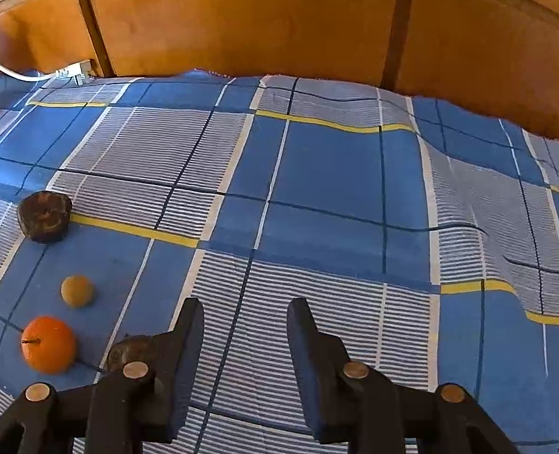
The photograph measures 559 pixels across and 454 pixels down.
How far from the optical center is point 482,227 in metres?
0.24

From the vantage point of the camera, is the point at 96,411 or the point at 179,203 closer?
the point at 96,411

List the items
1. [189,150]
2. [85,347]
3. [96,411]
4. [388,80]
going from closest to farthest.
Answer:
[96,411], [85,347], [189,150], [388,80]

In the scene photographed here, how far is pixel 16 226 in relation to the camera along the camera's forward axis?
0.24 metres

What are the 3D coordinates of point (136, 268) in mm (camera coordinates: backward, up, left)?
(-224, -31, 104)

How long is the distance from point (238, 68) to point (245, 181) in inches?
7.70

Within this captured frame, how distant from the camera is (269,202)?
0.26 meters

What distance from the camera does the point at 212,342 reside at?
196 millimetres

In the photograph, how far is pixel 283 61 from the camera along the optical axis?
364 mm

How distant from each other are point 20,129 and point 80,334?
30.4 cm

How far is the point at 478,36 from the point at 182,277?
0.40 meters

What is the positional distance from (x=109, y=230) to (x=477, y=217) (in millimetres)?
310

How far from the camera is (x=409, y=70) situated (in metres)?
0.34

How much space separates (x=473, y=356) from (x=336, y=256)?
124 mm

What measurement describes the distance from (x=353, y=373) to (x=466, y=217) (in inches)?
8.02

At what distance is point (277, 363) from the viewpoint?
190 millimetres

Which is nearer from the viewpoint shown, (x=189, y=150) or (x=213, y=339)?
(x=213, y=339)

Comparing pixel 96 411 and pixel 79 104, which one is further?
pixel 79 104

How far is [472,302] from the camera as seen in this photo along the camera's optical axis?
19.9 cm

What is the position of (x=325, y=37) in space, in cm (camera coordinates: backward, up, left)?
(-33.1, 21.4, -5.7)

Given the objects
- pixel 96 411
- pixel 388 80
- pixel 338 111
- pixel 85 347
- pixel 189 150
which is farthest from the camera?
pixel 388 80

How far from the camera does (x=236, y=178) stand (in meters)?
0.27

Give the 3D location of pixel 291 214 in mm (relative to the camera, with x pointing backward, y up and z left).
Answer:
(-252, 10, -9)
